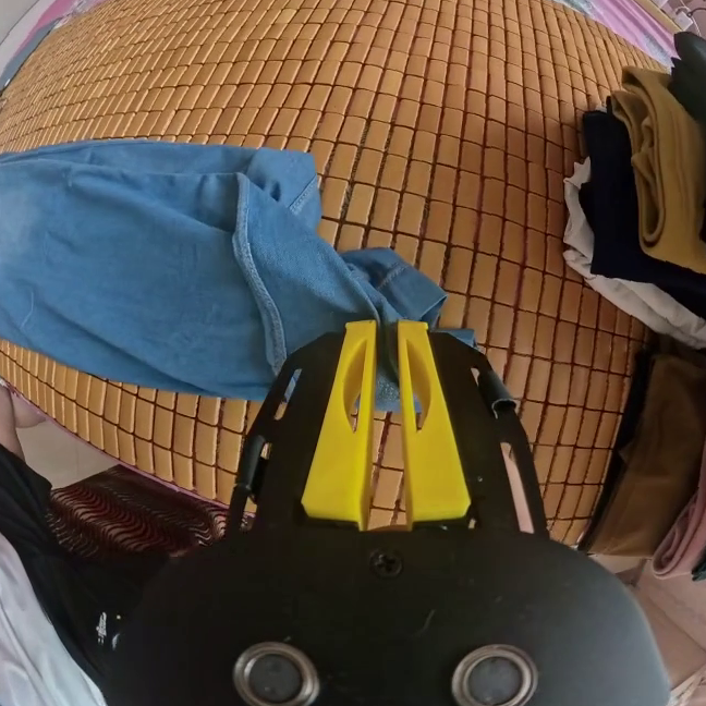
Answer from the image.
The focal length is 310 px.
Tell me how far it is between the surface at column 453, row 190 and the surface at column 306, row 111.
[1] 17.4 centimeters [2] 34.8 centimeters
[1] 17.4 centimeters
What's the depth to the surface at column 587, row 123?
[1] 10.5 centimeters [2] 5.3 centimeters [3] 21.0 centimeters
[3] 21.0 centimeters
Nearer to camera: the surface at column 318, row 591, or the surface at column 202, row 446?
[1] the surface at column 202, row 446 [2] the surface at column 318, row 591
[2] the surface at column 318, row 591
what depth is the surface at column 453, row 190 at
[1] 24.7 centimeters [2] 15.6 centimeters
[1] 24.7 centimeters
